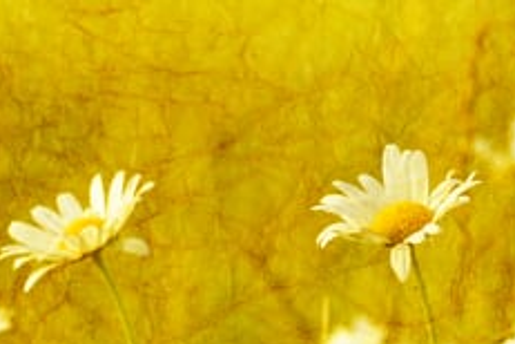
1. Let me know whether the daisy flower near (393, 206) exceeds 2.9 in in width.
No.
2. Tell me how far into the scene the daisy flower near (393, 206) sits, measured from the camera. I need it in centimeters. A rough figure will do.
54 cm from the camera.
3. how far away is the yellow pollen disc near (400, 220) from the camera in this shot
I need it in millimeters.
Around 538 mm.
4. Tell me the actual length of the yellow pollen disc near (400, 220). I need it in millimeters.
17 mm or so.
